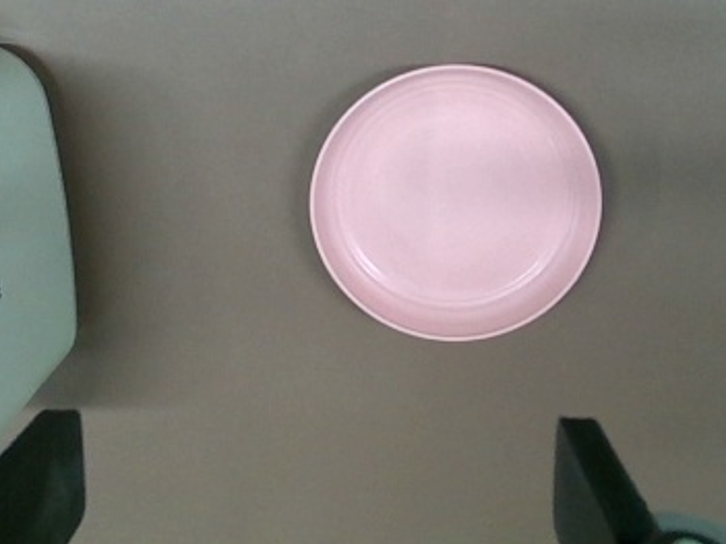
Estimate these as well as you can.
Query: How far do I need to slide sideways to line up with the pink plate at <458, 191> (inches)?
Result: right 2.8 inches
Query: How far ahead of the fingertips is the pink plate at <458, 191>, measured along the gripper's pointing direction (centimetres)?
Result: about 40.6 centimetres
